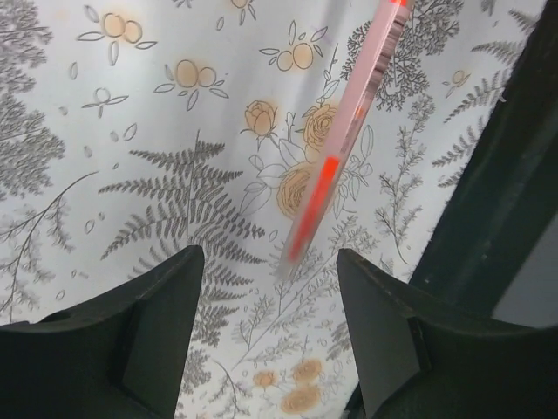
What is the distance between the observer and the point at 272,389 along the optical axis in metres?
0.303

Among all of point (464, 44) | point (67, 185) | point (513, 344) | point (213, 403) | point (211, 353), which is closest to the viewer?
point (513, 344)

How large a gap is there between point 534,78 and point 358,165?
0.434ft

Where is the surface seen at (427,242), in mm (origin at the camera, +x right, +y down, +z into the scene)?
(122, 23, 268)

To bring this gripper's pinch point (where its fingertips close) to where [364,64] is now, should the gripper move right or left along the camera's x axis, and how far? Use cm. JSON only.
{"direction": "right", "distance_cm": 3.1}

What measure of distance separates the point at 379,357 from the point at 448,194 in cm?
19.5

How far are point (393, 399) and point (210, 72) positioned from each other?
0.518 feet

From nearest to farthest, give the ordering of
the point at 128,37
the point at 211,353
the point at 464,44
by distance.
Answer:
the point at 128,37 < the point at 464,44 < the point at 211,353

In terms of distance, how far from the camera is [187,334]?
0.126 meters

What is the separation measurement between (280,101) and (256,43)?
32mm

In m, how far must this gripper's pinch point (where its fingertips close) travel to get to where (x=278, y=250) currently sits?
0.085

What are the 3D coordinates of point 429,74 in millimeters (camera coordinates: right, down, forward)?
(94, -82, 203)

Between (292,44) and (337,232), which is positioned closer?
(292,44)

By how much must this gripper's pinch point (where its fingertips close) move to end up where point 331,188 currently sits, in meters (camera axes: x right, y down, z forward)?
(0.023, -0.026, -0.026)

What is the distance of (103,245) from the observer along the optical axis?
0.652ft

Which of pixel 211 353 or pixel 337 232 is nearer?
pixel 337 232

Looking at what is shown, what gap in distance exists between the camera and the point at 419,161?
23.0 centimetres

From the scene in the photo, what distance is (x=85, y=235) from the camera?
0.634 feet

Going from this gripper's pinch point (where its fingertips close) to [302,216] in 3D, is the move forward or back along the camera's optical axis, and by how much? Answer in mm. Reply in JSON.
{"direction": "back", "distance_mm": 20}

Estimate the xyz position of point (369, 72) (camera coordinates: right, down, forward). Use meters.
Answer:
(0.030, -0.044, 0.106)

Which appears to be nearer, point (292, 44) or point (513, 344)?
point (513, 344)

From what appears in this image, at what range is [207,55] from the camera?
16.7cm

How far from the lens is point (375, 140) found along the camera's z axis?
214mm

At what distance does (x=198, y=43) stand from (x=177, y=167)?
2.52 inches

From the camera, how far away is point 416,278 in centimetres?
28.5

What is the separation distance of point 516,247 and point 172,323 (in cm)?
31.7

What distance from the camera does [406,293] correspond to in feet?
0.304
